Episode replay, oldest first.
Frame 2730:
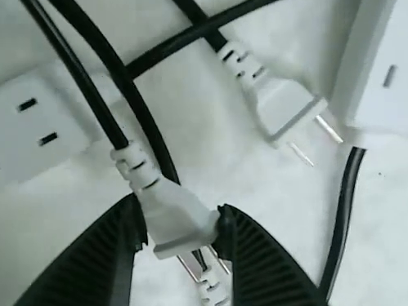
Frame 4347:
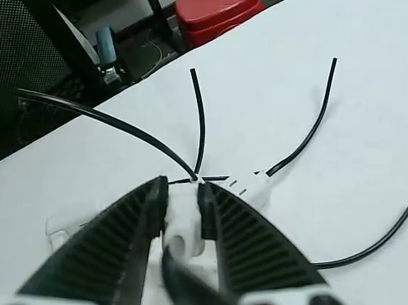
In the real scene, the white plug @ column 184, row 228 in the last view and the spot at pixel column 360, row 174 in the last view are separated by 22.1 centimetres, point to point.
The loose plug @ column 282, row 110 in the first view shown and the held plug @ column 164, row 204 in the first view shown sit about 5.4 centimetres from each other.
